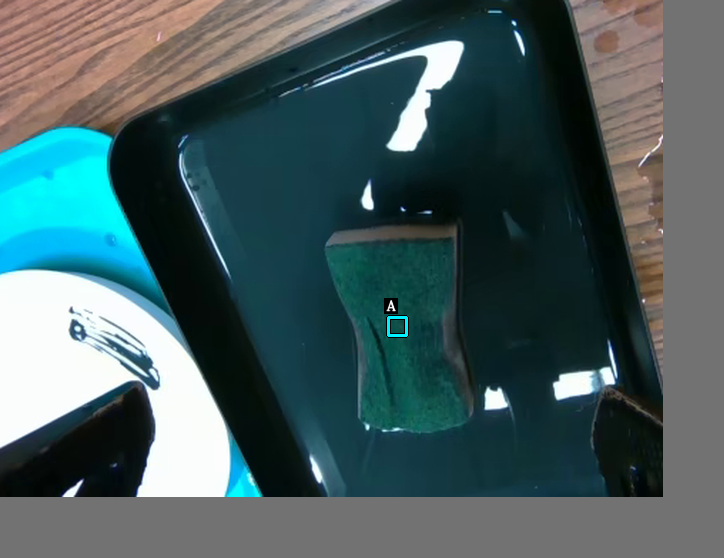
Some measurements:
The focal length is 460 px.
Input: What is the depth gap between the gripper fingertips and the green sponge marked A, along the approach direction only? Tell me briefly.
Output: 3.6 in or so.
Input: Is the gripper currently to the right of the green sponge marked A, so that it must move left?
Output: No.
